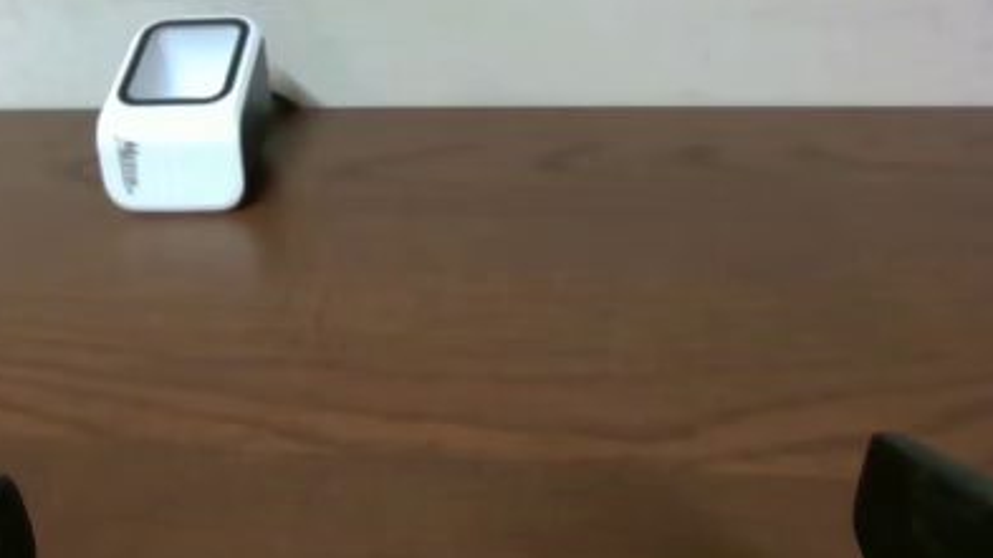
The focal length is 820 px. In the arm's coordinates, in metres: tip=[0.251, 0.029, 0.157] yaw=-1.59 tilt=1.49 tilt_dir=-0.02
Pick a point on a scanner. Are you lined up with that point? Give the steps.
Scanner: at (185, 117)
Where the gripper would land if lowered straight down: below the image
Error right in the image ≈ -0.140 m
Error up in the image ≈ 0.376 m
Image right, in the arm's axes = (cos(yaw), sin(yaw)) = (cos(-1.59), sin(-1.59)) = (-0.019, -1.000)
Image up, in the arm's axes = (-sin(yaw), cos(yaw)) = (1.000, -0.019)
Move = error right · image right + error up · image up = -0.140 · (-0.019, -1.000) + 0.376 · (1.000, -0.019) = (0.379, 0.133) m
Goal = tip + move = (0.251, 0.029) + (0.379, 0.133) = (0.630, 0.162) m
Distance to move = √(0.379² + 0.133²) = 0.402 m
Lined up (within 0.02 m)? 0.402 ≥ 0.02, so no
